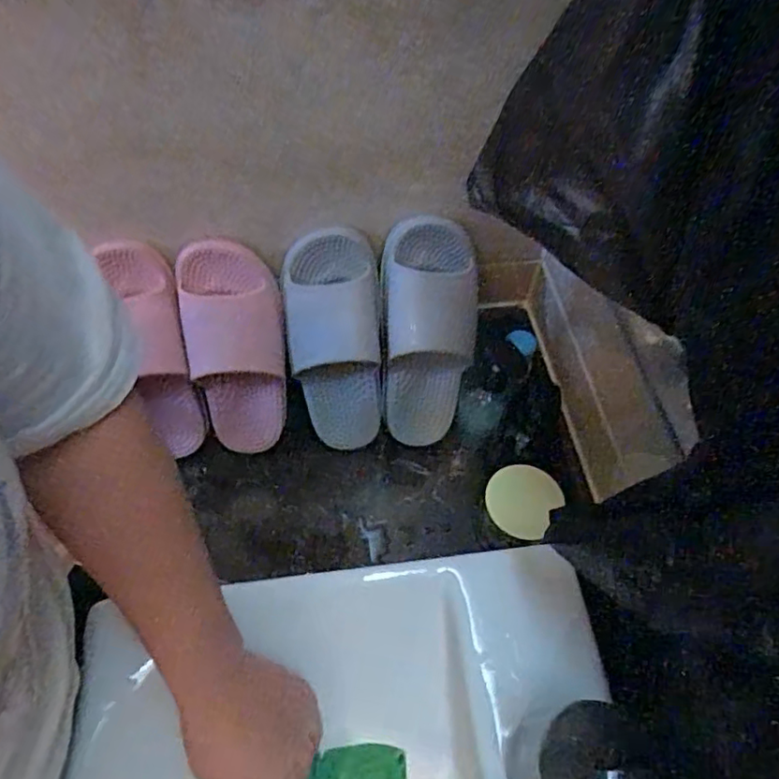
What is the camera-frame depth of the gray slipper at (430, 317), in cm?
67.2
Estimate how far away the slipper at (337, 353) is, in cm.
65.3
